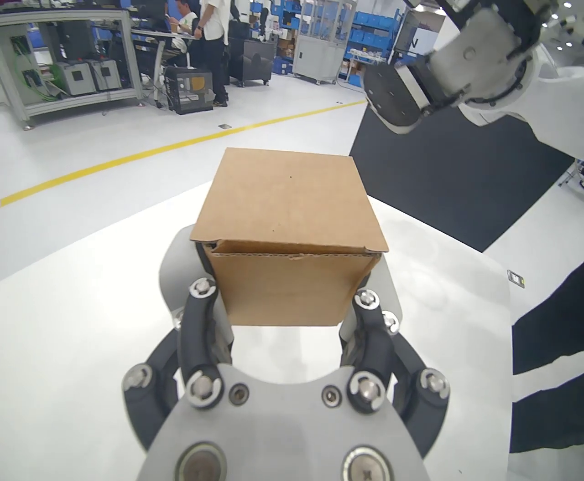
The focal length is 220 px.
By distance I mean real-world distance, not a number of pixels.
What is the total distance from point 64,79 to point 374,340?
311.2 centimetres

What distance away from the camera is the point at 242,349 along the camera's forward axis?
0.811ft

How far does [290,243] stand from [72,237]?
1.493m

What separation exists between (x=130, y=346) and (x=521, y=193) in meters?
1.180

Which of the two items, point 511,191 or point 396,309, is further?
point 511,191

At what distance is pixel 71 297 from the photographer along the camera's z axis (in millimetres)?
256

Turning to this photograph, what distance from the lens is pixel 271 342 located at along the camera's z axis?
0.845 feet

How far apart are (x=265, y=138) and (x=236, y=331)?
7.855 feet

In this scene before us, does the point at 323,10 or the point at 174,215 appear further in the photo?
the point at 323,10

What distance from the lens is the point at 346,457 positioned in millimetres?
50

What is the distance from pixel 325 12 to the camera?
4524mm

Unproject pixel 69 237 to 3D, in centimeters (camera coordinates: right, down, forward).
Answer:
(-113.1, -3.0, 108.1)

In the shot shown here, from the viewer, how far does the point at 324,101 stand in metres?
3.901

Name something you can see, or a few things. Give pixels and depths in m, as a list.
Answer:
- carton [289, 256]: 0.092 m

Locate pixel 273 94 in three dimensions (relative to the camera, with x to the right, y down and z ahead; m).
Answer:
(-0.188, -2.582, 3.700)

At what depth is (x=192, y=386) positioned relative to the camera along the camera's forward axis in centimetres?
5.8

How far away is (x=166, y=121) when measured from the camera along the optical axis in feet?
7.324

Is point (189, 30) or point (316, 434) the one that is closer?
point (316, 434)
